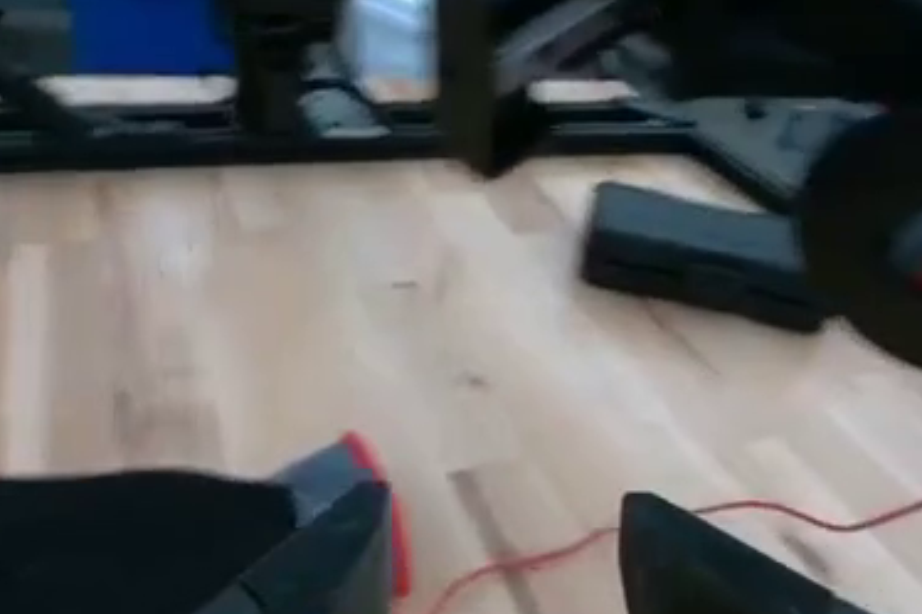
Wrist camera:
- Operator question: how far should I jog the arm left/right and up/down to center on the black round disc at (x=915, y=161)? Roughly is fine.
- 9 centimeters to the right, 4 centimeters up
- How far forward is the black round disc at (x=915, y=161), measured from the fingertips along where the gripper points? Roughly is fine.
- 7 centimeters
